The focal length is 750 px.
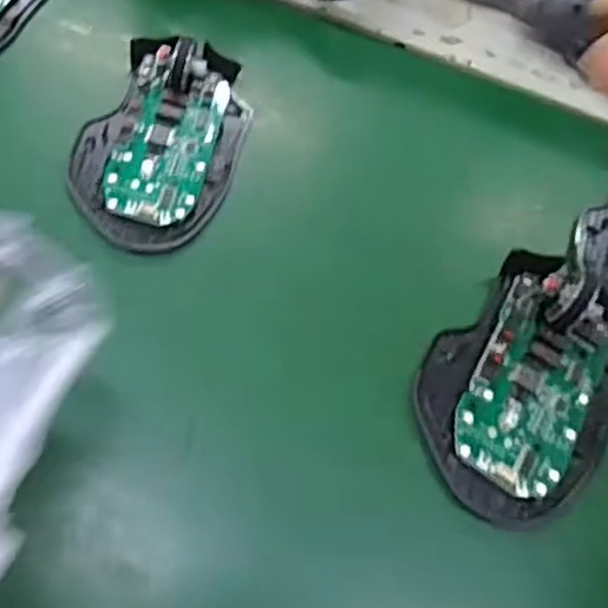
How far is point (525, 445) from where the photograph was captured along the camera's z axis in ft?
1.08

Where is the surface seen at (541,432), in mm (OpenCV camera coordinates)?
(91, 48, 333)

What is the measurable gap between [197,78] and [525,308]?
18.1 centimetres

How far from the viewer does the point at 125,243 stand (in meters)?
0.32

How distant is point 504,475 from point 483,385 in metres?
0.03

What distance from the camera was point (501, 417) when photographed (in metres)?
0.33

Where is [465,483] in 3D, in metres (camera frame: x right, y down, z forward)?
(0.059, 0.066, 0.321)

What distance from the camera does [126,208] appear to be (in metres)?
0.33

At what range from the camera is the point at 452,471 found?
0.32 metres

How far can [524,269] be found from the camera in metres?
0.35

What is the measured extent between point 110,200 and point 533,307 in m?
0.19

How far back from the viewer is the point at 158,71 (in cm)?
34.7

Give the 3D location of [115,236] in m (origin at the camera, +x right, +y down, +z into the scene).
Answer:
(-0.084, -0.030, 0.323)

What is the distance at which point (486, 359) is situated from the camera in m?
0.34

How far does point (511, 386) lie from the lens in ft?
1.10
